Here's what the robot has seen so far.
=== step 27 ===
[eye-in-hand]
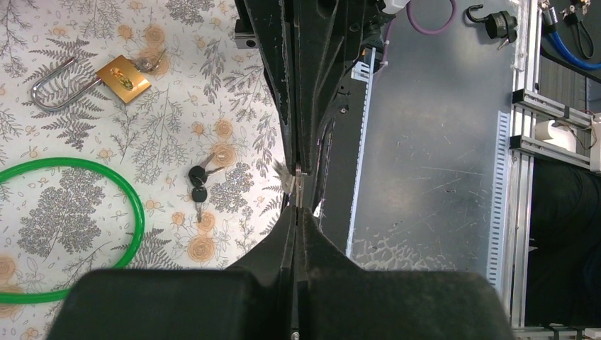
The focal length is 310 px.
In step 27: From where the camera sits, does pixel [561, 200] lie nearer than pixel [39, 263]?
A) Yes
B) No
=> B) No
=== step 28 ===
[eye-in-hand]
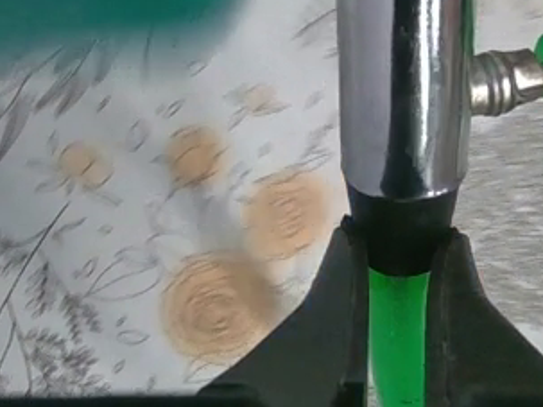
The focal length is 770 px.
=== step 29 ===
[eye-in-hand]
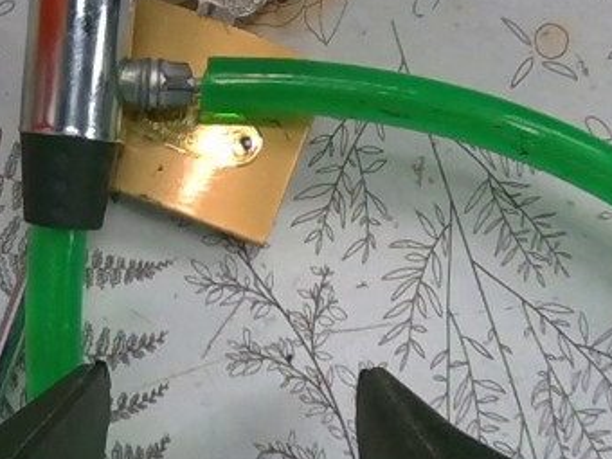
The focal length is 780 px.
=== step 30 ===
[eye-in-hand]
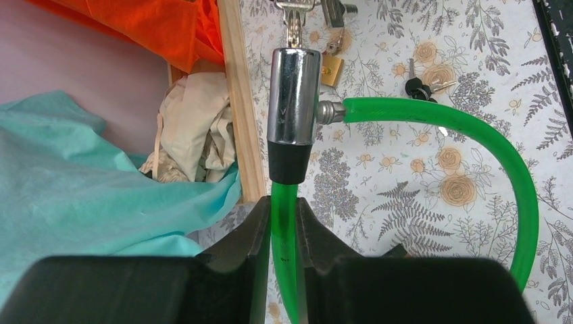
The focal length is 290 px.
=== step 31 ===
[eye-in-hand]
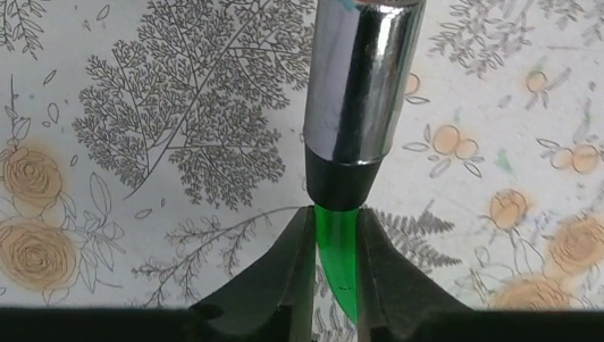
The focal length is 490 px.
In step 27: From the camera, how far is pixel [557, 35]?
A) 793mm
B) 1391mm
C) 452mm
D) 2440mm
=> A) 793mm
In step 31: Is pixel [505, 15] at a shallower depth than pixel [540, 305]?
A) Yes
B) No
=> A) Yes
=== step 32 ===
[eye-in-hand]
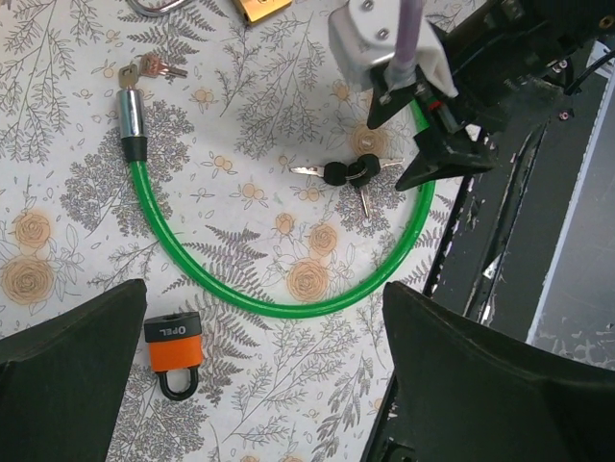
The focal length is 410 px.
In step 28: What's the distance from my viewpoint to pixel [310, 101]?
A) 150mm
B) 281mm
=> B) 281mm
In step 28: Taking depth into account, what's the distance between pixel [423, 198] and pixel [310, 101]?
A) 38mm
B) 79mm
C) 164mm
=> C) 164mm
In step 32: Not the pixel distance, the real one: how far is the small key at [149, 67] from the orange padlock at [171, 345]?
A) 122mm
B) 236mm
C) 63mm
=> B) 236mm
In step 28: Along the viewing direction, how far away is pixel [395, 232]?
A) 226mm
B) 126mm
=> B) 126mm
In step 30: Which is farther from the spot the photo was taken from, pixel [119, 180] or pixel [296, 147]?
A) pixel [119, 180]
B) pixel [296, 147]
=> A) pixel [119, 180]
